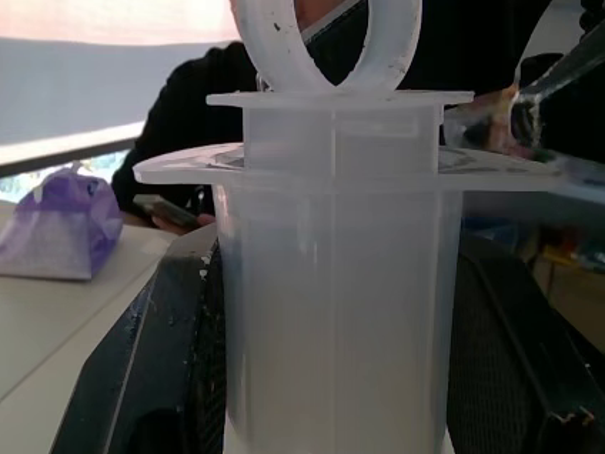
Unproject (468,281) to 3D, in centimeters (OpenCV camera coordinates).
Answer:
(2.3, 0.7, 7.8)

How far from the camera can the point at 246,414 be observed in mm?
89

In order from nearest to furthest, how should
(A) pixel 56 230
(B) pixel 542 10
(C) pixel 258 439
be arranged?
(C) pixel 258 439
(B) pixel 542 10
(A) pixel 56 230

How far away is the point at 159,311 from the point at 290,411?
0.091ft

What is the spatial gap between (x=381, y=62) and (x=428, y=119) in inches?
0.44

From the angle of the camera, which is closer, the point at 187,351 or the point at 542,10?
the point at 187,351

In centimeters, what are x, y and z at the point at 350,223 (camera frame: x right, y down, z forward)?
(0.6, -0.1, 7.5)

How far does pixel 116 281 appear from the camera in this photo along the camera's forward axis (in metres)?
0.523

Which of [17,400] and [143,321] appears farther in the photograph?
[17,400]

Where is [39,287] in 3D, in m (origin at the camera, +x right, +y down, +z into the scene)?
(-0.237, 0.055, 0.495)

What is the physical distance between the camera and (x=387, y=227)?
2.98 inches

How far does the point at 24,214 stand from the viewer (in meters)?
0.498

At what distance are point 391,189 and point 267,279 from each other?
0.85 inches

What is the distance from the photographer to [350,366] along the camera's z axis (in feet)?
0.268

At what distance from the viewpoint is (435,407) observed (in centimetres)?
8.8

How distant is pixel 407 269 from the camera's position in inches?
3.08

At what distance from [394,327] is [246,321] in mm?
22

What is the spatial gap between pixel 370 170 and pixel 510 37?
0.318ft

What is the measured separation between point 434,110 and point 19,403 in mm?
367

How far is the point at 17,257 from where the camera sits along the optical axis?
497 millimetres

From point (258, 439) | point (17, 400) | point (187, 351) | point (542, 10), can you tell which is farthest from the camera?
point (17, 400)

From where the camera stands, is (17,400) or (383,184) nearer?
(383,184)

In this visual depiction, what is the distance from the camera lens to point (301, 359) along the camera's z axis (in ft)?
0.269
